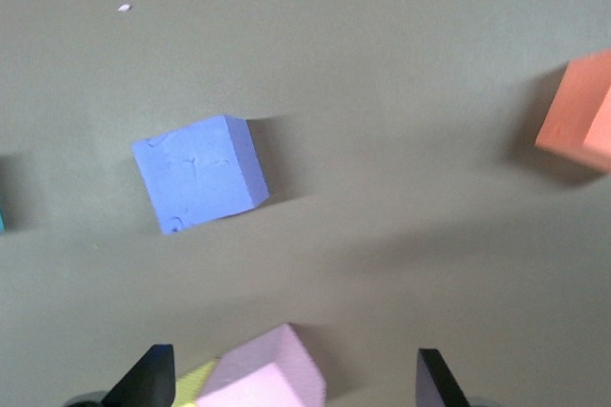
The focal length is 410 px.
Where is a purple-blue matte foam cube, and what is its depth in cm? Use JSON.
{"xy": [202, 171], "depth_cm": 25.0}
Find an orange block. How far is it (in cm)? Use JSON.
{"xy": [600, 123], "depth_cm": 23.4}
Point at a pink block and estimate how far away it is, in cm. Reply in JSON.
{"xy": [262, 395], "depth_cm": 27.3}
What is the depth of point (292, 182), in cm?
30.8
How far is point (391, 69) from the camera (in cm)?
29.1
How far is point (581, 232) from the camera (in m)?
0.304
